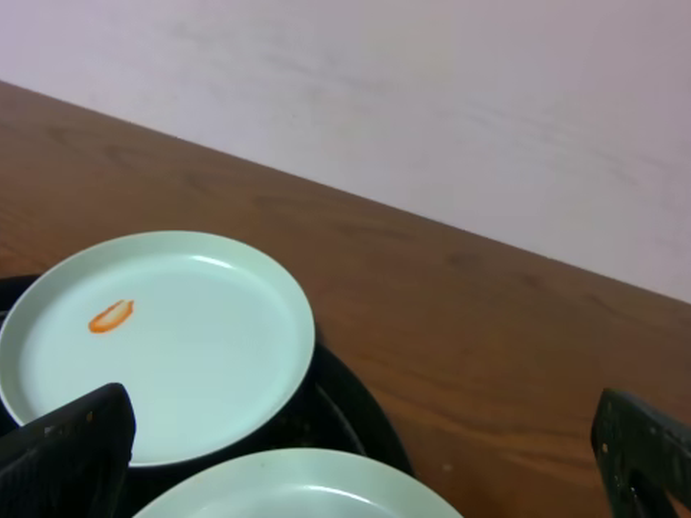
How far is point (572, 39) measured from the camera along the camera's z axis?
0.476 meters

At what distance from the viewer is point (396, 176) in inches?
23.44

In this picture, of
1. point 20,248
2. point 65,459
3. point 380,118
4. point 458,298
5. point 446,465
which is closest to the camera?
point 65,459

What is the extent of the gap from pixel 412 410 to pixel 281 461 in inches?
4.55

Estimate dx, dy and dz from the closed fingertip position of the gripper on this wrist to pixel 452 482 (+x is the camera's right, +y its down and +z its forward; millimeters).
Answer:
(64, 103, 190)

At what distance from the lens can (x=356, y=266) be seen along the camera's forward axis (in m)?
0.475

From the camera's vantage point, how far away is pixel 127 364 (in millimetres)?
290

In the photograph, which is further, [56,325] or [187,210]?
[187,210]

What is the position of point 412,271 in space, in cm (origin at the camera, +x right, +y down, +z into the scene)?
(7.1, 1.3, 49.0)

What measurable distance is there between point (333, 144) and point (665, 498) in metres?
0.564

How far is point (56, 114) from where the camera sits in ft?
2.095

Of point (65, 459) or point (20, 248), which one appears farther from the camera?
point (20, 248)

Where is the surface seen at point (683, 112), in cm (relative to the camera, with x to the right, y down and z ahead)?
(35.5, -15.4, 47.7)

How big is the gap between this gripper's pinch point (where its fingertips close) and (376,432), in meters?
0.207

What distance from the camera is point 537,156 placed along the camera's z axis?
0.537 m

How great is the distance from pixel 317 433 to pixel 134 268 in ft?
0.586

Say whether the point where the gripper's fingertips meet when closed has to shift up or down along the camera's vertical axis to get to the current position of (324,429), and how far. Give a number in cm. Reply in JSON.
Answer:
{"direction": "down", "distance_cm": 7.3}

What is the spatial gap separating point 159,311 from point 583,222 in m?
0.484

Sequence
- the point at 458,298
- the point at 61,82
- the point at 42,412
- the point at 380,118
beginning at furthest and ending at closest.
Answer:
the point at 61,82 → the point at 380,118 → the point at 458,298 → the point at 42,412

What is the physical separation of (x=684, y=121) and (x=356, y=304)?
1.315 feet

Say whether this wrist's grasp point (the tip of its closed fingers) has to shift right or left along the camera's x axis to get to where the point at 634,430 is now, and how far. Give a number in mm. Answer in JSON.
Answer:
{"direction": "right", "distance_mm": 47}

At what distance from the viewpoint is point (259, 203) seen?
0.543 metres

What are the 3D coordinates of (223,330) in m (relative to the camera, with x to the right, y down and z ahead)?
(-0.084, 0.049, 0.325)

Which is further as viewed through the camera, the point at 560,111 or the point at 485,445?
the point at 560,111

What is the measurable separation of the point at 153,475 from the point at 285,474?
67mm

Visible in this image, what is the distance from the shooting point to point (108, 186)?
1.653 feet

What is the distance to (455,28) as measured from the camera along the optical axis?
0.502 metres
